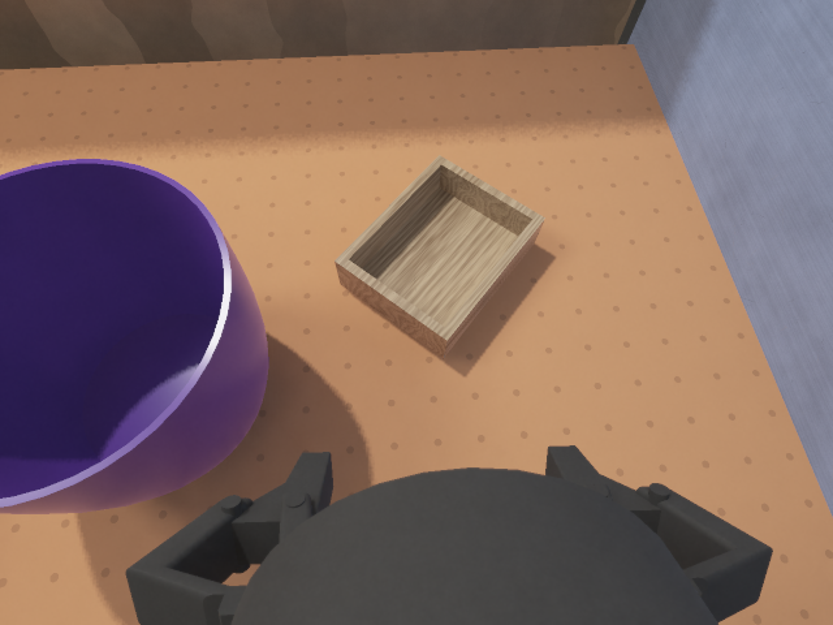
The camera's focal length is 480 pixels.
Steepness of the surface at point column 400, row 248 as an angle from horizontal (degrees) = 0°
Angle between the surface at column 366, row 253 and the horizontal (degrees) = 88°
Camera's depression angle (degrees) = 65°
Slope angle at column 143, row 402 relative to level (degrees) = 0°
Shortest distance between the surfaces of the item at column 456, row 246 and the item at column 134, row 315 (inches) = 2.5in
